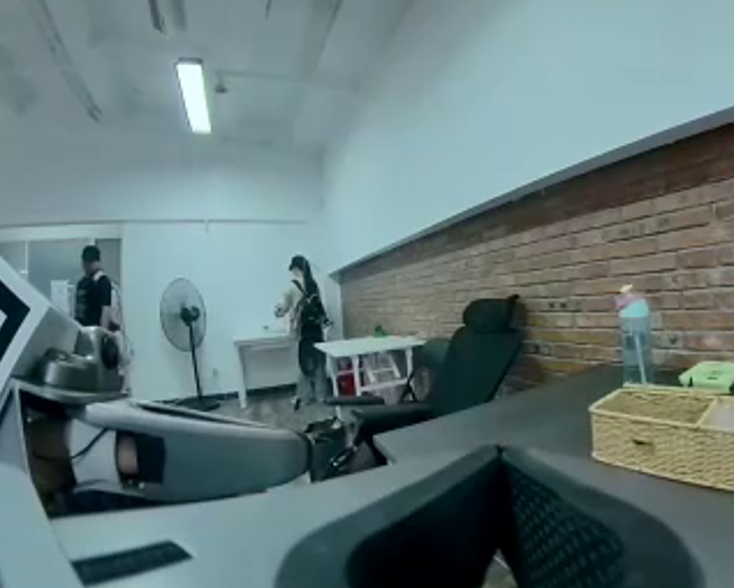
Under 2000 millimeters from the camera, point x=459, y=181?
yes
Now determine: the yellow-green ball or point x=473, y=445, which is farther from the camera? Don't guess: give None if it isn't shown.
None
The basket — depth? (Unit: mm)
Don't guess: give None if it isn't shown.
That's 285 millimeters.
